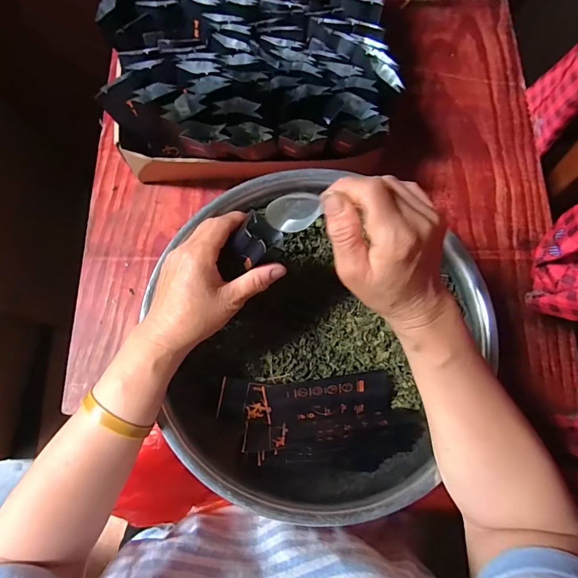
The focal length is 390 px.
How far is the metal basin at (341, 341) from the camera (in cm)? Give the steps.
Opposite edges: (139, 319), (495, 319)
Physical size ~ 37.9 cm
Size in the image = 495 - 139 = 356 px
Distance = focal length * physical size / size in the image = 390 * 37.9 / 356 = 41.5 cm
